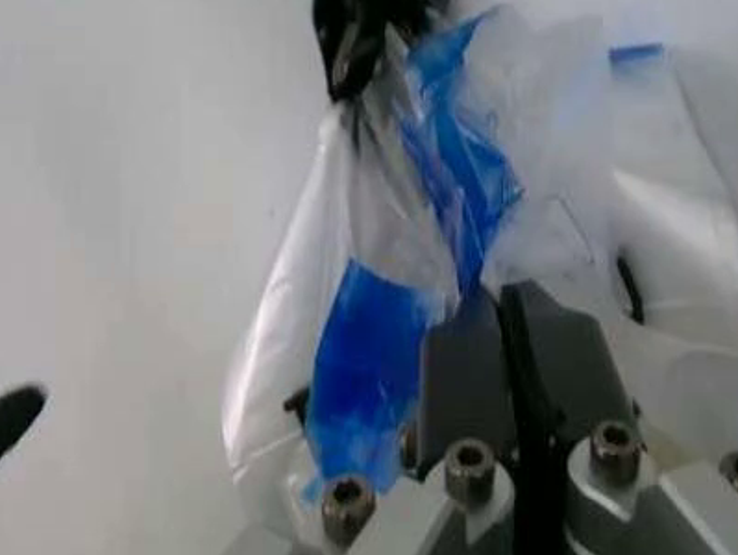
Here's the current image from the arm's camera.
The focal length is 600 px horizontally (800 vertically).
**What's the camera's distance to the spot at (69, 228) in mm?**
514

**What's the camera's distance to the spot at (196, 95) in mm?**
425

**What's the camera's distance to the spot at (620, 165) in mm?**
242

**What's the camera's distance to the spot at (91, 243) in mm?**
508

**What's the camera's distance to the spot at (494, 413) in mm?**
98

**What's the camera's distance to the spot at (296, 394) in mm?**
362

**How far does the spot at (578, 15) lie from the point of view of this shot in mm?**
306

